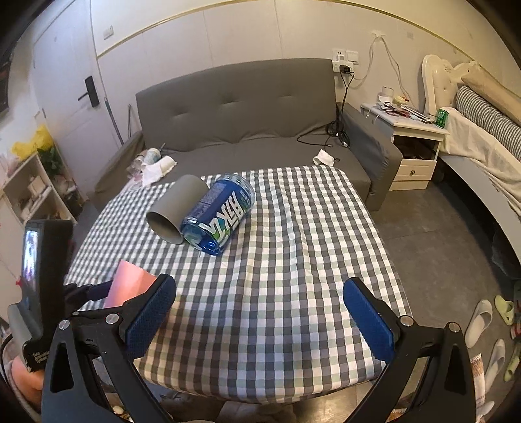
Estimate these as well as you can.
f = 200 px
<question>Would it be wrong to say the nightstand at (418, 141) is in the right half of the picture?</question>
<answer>no</answer>
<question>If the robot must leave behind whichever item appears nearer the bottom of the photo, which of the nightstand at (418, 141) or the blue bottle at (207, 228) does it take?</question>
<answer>the nightstand</answer>
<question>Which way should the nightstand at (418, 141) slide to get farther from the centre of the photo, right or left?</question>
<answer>right</answer>
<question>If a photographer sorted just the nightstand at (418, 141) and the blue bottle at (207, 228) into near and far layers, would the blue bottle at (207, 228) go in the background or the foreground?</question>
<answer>the foreground</answer>
